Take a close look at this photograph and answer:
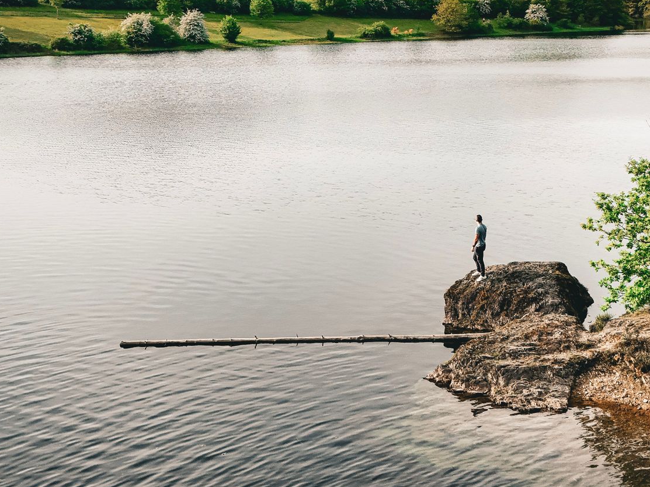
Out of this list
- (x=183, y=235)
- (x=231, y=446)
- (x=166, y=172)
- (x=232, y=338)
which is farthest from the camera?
(x=166, y=172)

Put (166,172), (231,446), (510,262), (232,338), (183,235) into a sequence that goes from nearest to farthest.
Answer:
(231,446)
(232,338)
(510,262)
(183,235)
(166,172)

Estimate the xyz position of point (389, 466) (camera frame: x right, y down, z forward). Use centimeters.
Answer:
(175, 599, 2325)

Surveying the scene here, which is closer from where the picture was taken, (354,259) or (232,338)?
(232,338)

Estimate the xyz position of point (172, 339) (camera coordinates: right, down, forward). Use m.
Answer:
(-5.56, 3.52, 32.14)

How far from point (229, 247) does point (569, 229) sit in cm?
1747

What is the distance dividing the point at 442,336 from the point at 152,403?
10535mm

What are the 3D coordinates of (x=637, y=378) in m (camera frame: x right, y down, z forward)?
(9.86, 4.25, 26.75)

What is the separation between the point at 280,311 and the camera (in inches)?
1374

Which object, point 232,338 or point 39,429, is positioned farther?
point 232,338

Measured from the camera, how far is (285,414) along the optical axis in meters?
26.4

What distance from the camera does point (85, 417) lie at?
2660 centimetres

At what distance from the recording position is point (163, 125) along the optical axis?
261 feet

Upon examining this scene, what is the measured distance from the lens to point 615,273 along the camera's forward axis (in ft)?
104

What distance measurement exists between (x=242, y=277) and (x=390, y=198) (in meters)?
15.2

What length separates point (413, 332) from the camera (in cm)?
3259

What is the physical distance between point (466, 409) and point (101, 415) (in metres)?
11.1

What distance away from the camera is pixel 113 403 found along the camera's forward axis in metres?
27.5

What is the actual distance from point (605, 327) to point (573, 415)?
18.3ft

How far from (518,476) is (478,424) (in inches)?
121

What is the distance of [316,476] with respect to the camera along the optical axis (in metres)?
22.9

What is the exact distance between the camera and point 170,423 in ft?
85.8

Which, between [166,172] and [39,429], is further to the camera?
[166,172]
